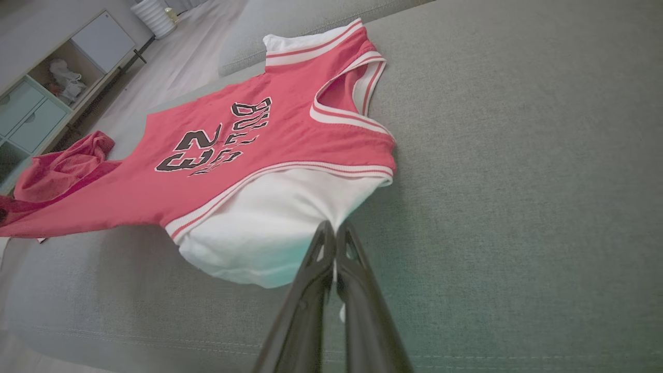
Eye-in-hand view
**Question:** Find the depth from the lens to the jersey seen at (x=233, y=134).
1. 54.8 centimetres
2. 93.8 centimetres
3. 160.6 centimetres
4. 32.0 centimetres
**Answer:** 4. 32.0 centimetres

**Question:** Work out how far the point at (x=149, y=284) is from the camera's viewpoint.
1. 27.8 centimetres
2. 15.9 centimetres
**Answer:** 1. 27.8 centimetres

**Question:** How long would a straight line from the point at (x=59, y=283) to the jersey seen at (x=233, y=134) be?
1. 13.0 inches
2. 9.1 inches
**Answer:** 1. 13.0 inches

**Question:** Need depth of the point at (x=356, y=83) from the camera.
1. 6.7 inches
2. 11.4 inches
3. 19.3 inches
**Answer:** 2. 11.4 inches

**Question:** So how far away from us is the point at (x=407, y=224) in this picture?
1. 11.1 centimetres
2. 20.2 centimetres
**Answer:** 2. 20.2 centimetres

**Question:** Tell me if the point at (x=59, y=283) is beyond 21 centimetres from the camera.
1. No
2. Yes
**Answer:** 2. Yes

